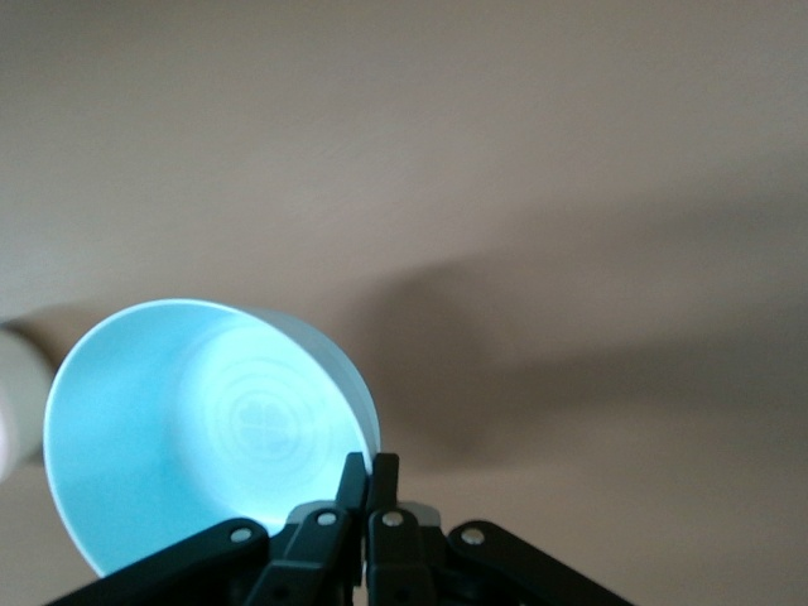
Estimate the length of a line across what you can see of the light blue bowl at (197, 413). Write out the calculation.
Physical size ≈ 11.1 cm
Edge pixels: (45, 458), (361, 379)
Apparent size = √((361 - 45)² + (458 - 379)²) = 326 px
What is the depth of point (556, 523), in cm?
28.0
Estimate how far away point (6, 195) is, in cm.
32.8
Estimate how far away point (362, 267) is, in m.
0.275
